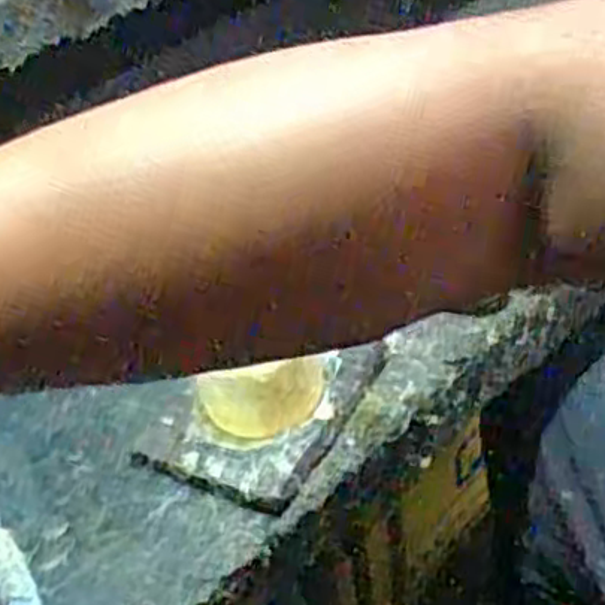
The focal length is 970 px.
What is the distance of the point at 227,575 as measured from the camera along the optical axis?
484 millimetres

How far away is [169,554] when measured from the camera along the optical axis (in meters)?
0.495

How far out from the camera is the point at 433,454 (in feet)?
1.820

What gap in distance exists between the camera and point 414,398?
541mm

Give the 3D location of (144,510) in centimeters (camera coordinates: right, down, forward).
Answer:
(-8.2, 10.8, 52.0)

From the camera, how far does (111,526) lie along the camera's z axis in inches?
20.33

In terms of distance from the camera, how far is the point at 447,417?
0.555 metres

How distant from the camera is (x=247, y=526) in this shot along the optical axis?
498mm

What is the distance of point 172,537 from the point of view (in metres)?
0.504

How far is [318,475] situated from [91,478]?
124 mm

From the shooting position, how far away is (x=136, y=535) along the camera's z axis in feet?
1.671

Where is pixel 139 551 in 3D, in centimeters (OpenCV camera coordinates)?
(-8.1, 12.5, 50.0)

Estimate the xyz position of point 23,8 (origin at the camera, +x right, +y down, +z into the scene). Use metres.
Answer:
(-0.152, -0.162, 0.543)
